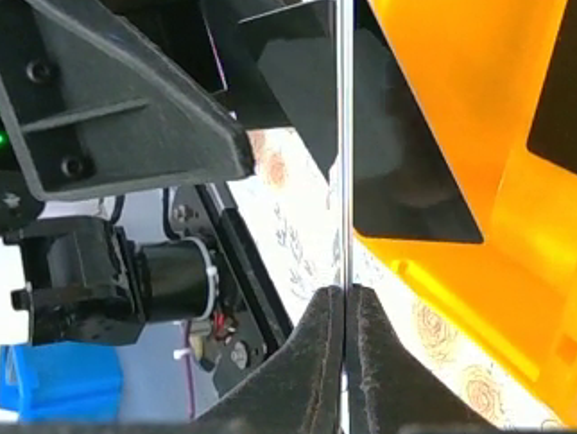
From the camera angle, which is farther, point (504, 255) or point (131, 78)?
point (504, 255)

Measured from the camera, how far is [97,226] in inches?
20.15

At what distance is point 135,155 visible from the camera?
0.641ft

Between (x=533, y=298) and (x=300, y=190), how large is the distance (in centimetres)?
21.0

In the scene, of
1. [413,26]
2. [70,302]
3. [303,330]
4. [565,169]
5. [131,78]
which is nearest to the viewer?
[303,330]

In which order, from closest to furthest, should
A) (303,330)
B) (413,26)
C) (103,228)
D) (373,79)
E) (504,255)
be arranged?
(303,330) < (373,79) < (413,26) < (504,255) < (103,228)

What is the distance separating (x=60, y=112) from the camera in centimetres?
20.4

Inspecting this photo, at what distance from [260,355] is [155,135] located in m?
0.33

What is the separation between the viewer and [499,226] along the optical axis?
287mm

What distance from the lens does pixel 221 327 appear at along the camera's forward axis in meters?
0.55

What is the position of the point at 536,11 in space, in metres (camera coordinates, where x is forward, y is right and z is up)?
(0.256, 0.093, 0.077)

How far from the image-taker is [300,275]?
44.9 centimetres

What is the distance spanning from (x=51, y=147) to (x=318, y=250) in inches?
9.56

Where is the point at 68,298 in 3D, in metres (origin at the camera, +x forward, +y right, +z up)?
(0.472, -0.142, -0.053)

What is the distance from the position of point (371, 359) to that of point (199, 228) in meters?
0.48

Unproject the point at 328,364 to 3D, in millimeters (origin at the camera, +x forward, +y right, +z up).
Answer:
(100, 6, -21)

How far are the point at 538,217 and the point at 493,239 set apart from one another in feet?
0.09

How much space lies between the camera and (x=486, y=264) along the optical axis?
10.86 inches

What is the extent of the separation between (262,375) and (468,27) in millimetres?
186

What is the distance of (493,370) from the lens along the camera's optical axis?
30.0 centimetres

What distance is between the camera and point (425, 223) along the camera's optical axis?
17.8 centimetres

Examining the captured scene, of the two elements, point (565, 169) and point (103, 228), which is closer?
point (565, 169)

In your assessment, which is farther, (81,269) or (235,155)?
(81,269)
